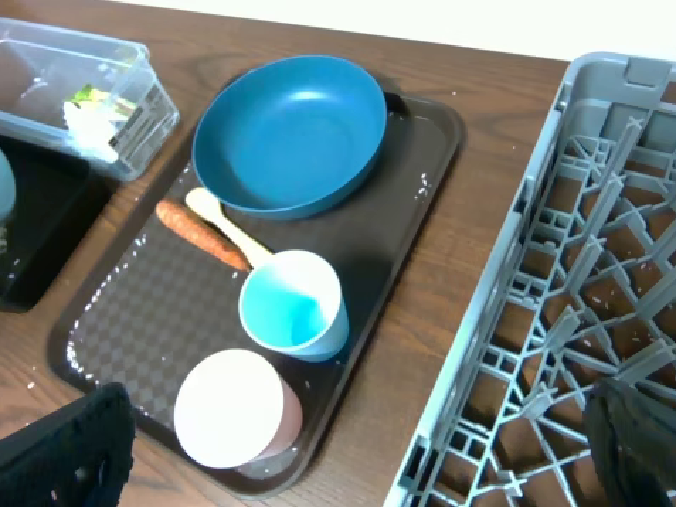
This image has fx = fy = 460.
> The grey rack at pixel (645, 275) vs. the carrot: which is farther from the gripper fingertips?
The carrot.
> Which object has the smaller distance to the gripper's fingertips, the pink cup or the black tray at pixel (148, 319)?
The pink cup.
